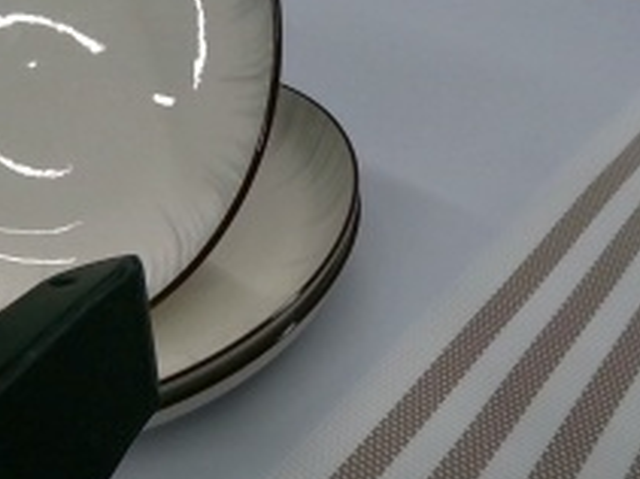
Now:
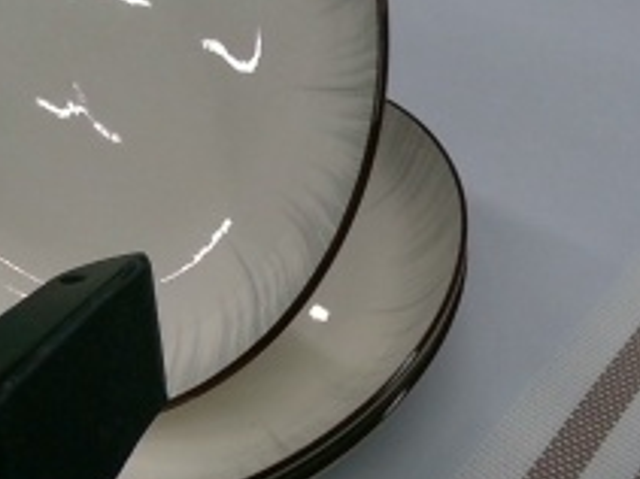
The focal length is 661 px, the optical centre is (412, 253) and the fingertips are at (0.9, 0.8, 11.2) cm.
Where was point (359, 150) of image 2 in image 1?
[259, 121]
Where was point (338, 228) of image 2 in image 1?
[243, 183]
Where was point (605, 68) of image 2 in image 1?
[498, 68]
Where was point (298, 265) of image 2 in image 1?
[213, 217]
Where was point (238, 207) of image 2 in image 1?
[164, 174]
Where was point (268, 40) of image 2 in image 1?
[197, 41]
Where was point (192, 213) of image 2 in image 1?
[126, 180]
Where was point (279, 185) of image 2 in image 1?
[199, 155]
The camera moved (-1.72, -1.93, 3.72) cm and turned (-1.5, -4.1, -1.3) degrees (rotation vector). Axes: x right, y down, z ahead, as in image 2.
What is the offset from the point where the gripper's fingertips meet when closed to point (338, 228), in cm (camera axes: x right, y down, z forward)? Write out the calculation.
Same point in image 1: (243, 183)
Lens distortion: small
Without the rotation = (243, 183) rotated by (1.5, 4.1, 1.3) degrees = (294, 163)
Shift in y = 163 − 228 = -65 px
Pixels from centre = 163 − 253 = -90 px
Depth = (focal length × move down − pixels from centre × move ahead) ÷ shift = (661 × (-1.93) − (-90) × 3.72) ÷ (-65) = (-1275.73 − (-334.8)) ÷ (-65) = -940.93 ÷ (-65) = 14.5 cm
Right of the camera = (x − centre x) × depth ÷ focal length = (338 − 412) × 14.5 ÷ 661 = -1.6 cm
Down from the camera = (y − centre y) × depth ÷ focal length = (228 − 253) × 14.5 ÷ 661 = -0.5 cm
From the fingertips = (right, down, depth) − fingertips = (-1.6, -0.5, 14.5) − (0.9, 0.8, 11.2) = (-2.5, -1.3, 3.3) cm
Between the fingers? no
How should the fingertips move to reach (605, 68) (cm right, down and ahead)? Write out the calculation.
Same point in image 1: (498, 68)
Lens distortion: small
Without the rotation = (498, 68) rotated by (1.5, 4.1, 1.3) degrees = (552, 49)
Shift in x = 552 − 605 = -53 px
Pixels from centre = 552 − 412 = 140 px
Depth = (focal length × move right − pixels from centre × move ahead) ÷ shift = (661 × (-1.72) − 140 × 3.72) ÷ (-53) = (-1136.92 − 520.8) ÷ (-53) = -1657.72 ÷ (-53) = 31.3 cm
Right of the camera = (x − centre x) × depth ÷ focal length = (605 − 412) × 31.3 ÷ 661 = 9.1 cm
Down from the camera = (y − centre y) × depth ÷ focal length = (68 − 253) × 31.3 ÷ 661 = -8.8 cm
From the fingertips = (right, down, depth) − fingertips = (9.1, -8.8, 31.3) − (0.9, 0.8, 11.2) = (8.2, -9.6, 20.1) cm
Between the fingers? no
